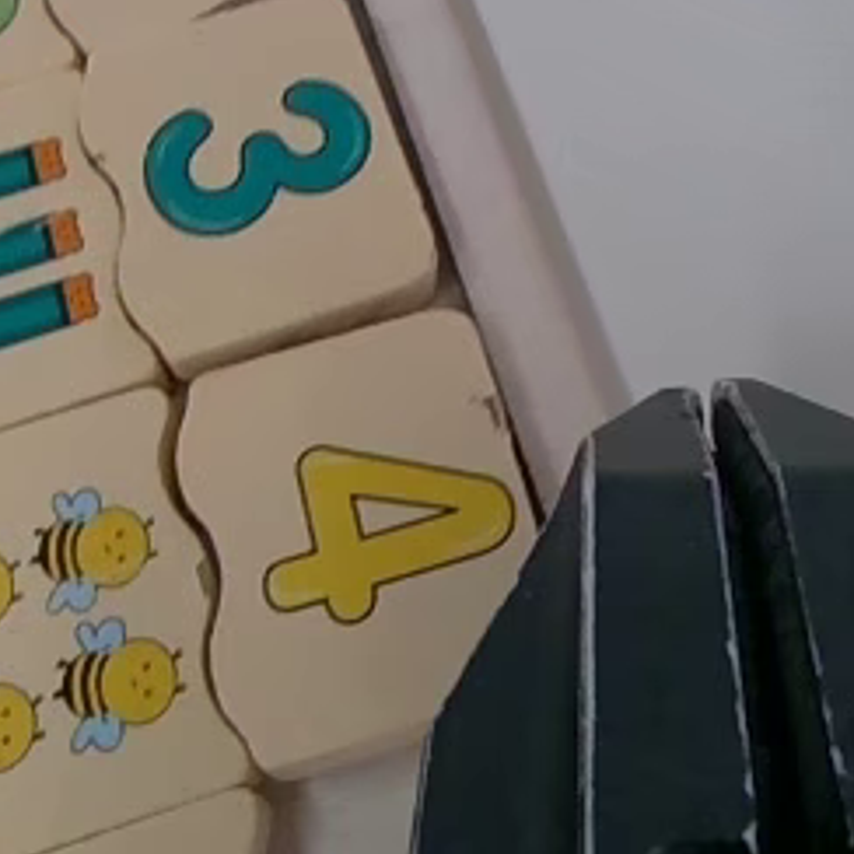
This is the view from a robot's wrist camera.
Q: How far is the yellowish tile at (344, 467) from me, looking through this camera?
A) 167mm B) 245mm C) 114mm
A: C
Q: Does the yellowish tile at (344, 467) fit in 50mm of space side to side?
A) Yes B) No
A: A
